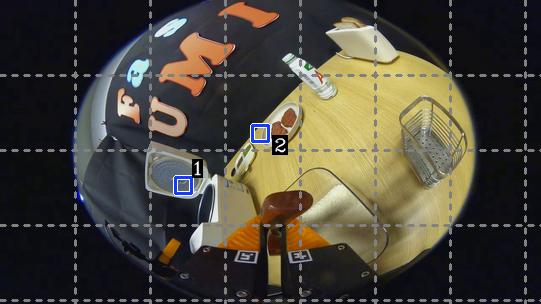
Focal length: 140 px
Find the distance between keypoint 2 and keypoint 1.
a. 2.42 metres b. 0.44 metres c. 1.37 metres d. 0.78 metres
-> b.
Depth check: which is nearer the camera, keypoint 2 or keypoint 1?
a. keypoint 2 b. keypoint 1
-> b.
